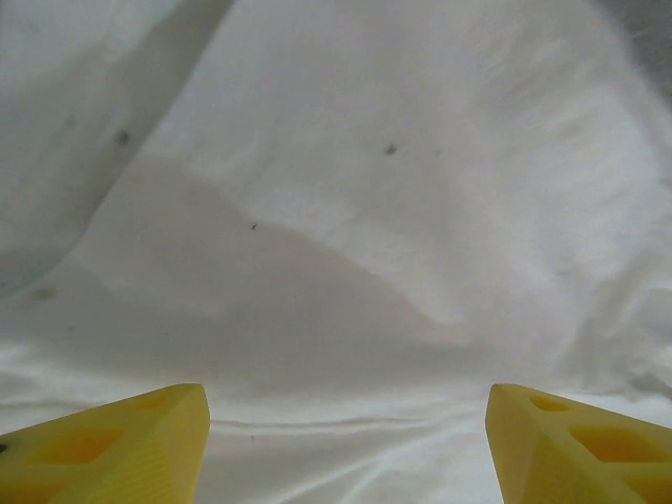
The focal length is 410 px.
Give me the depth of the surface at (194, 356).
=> 0.139m.
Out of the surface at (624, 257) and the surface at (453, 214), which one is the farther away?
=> The surface at (624, 257).
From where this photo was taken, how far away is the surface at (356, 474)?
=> 0.172m.
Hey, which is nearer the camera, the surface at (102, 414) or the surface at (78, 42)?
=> The surface at (102, 414).
